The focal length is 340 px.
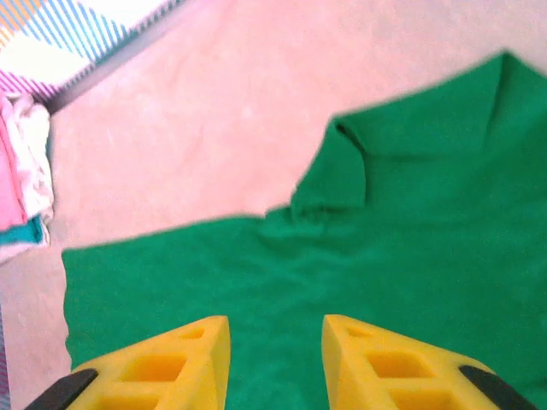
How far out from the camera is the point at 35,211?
1.526 feet

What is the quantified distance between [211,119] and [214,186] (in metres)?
0.066

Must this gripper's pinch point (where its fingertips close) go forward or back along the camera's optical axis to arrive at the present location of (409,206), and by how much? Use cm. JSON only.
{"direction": "forward", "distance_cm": 13.7}

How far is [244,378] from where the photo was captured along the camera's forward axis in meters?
0.303

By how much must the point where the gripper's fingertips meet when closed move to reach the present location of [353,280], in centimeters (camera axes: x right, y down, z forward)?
(6.1, 2.1, 15.8)

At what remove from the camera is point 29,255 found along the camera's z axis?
1.748ft

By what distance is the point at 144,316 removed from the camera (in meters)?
0.377

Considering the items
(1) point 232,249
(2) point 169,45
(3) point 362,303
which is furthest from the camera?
(2) point 169,45

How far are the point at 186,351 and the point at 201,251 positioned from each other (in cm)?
26.6

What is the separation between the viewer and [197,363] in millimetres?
65

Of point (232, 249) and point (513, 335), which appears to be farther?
point (232, 249)

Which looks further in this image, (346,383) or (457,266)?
(457,266)

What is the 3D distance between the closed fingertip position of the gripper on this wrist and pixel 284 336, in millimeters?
204

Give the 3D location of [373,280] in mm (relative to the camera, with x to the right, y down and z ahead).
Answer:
(76, 54, 243)

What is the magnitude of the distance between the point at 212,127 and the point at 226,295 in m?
0.161

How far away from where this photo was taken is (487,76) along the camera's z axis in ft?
0.657

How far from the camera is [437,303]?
0.221m

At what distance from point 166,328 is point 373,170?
0.877 ft

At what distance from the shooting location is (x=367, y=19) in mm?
245

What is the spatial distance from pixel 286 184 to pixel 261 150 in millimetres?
39

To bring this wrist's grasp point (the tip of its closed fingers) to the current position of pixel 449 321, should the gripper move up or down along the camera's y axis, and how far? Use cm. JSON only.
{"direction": "down", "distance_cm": 4.0}

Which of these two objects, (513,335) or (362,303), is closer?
(513,335)

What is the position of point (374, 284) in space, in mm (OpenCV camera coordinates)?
(76, 57, 243)

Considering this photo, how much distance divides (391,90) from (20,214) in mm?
486

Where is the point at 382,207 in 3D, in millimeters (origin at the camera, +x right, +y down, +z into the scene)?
(80, 1, 239)

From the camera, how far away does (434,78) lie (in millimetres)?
222

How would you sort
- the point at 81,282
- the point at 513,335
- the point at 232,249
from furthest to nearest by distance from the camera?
the point at 81,282
the point at 232,249
the point at 513,335
